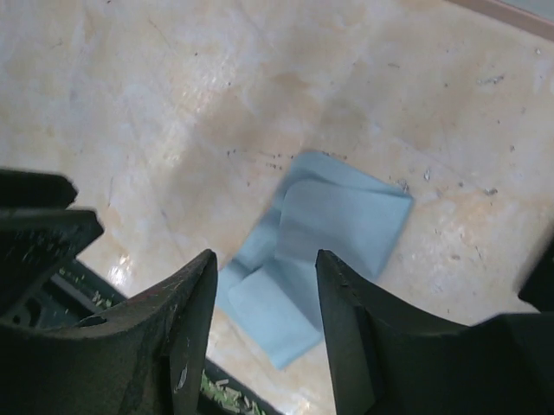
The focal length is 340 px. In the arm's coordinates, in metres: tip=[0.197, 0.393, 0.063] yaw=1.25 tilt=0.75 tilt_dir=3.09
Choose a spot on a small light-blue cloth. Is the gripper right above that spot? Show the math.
Small light-blue cloth: at (331, 207)
Going straight down, the gripper lands at: (290, 232)
Error right in the picture ~ 0.023 m
Error up in the picture ~ 0.016 m
Picture right, in the arm's axes = (cos(yaw), sin(yaw)) = (cos(1.25), sin(1.25)) = (0.315, 0.949)
Picture up, in the arm's axes = (-sin(yaw), cos(yaw)) = (-0.949, 0.315)
Move = error right * picture right + error up * picture up = 0.023 * (0.315, 0.949) + 0.016 * (-0.949, 0.315) = (-0.008, 0.027) m
Target = tip + move = (0.197, 0.393) + (-0.008, 0.027) = (0.189, 0.420) m
Distance to move = sqrt((-0.008)**2 + 0.027**2) = 0.028 m
Lined up (within 0.02 m)? 0.028 >= 0.02, so no
